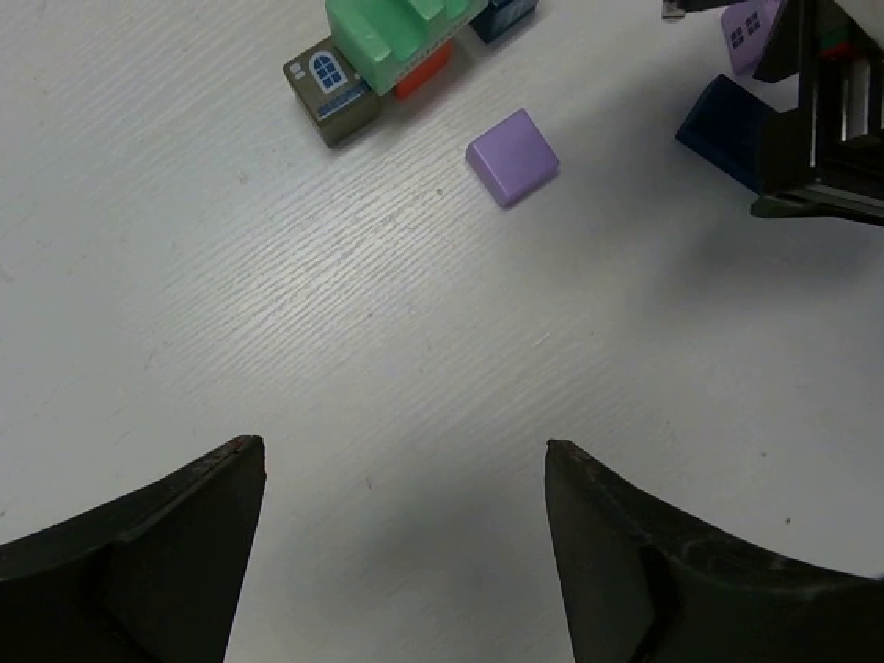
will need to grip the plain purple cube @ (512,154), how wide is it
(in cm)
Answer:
Approximately 3cm
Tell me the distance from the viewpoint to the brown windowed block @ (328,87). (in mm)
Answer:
Approximately 252mm
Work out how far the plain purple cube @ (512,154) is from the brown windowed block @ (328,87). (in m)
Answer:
Approximately 0.08m
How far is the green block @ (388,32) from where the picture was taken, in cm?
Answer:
Approximately 23cm
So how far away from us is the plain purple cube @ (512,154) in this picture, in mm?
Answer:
Approximately 270mm
